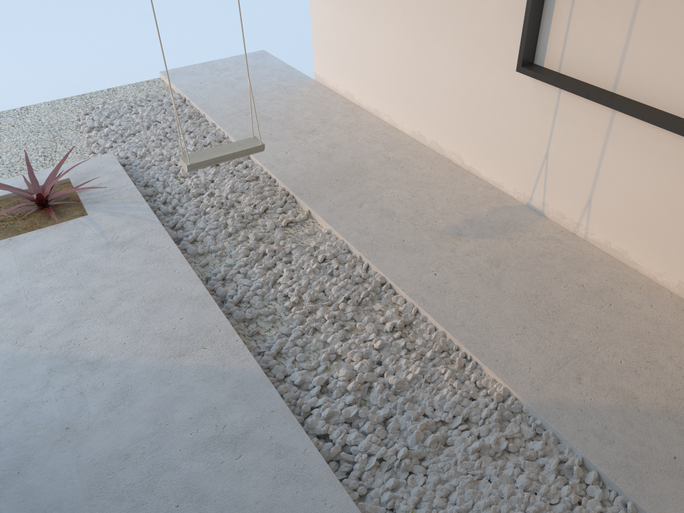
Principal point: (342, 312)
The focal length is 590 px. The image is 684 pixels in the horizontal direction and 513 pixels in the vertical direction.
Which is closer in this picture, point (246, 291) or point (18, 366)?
point (18, 366)

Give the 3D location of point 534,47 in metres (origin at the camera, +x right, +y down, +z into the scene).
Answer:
(0.97, -1.34, 2.98)

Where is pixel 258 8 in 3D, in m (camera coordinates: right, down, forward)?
(-1.40, -5.08, 9.87)

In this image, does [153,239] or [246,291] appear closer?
[246,291]

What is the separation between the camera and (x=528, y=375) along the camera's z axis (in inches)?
96.8

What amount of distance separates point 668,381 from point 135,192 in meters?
3.05

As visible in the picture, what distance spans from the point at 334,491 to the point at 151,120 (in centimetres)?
373

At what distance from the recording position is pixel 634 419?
2.26 m

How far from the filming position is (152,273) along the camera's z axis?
2989 mm

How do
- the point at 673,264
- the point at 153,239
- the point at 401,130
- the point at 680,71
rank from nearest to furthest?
the point at 680,71
the point at 673,264
the point at 153,239
the point at 401,130

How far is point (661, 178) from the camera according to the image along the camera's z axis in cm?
267

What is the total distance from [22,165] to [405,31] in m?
2.84

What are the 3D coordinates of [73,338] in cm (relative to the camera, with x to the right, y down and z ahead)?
(-120, 12, 264)

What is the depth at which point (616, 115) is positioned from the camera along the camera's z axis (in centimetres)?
276

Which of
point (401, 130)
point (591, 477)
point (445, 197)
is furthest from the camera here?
point (401, 130)

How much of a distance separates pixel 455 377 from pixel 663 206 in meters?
1.27

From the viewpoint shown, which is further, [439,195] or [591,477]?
[439,195]

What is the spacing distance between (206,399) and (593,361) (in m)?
1.62

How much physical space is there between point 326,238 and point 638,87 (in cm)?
168

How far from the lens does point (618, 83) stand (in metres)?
2.67

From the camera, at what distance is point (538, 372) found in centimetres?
247

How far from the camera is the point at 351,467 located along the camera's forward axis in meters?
2.18

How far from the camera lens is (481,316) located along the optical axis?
2744mm
